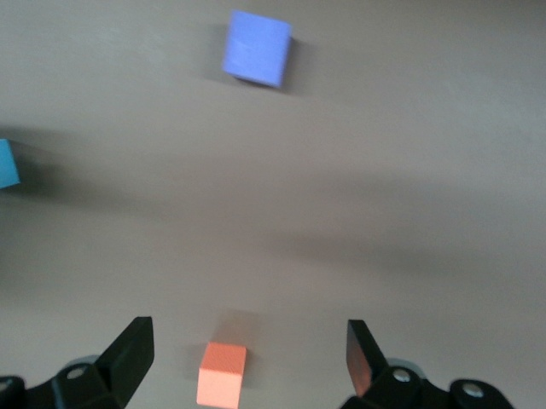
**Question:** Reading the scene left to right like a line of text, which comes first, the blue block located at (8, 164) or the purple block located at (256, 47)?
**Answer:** The blue block

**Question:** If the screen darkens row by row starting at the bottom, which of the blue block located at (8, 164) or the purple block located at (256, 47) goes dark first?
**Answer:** The blue block

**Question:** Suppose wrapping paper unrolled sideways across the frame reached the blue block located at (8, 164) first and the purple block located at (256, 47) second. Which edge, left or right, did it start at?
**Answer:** Left

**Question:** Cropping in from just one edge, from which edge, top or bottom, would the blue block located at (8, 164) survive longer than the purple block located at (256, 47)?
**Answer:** Top

